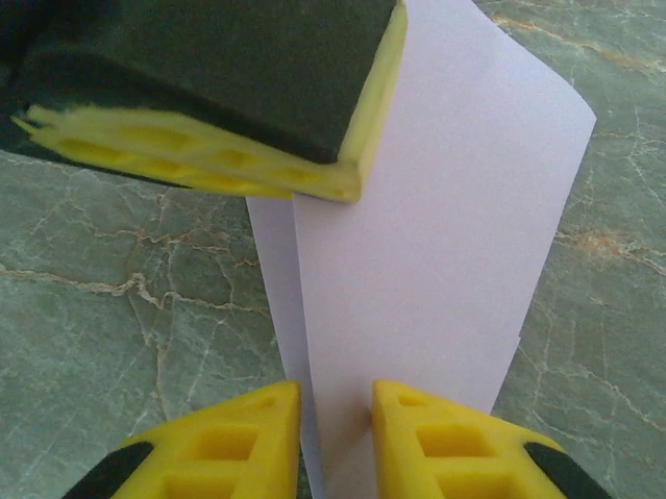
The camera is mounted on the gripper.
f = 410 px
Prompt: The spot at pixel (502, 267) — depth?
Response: 13 cm

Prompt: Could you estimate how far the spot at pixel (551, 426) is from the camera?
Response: 11 cm

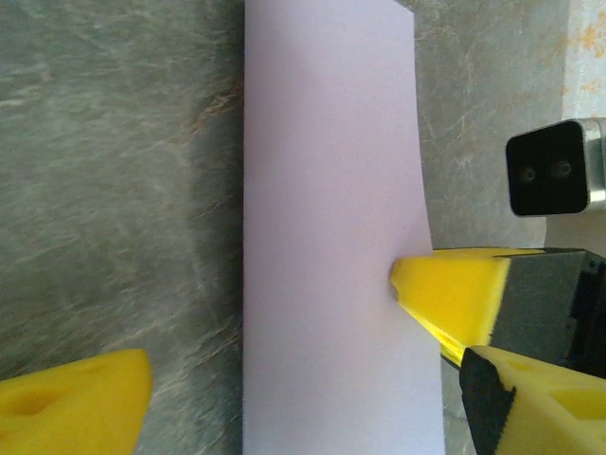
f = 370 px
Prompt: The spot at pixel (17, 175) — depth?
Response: 9 cm

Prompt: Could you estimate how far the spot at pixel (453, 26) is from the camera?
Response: 25 cm

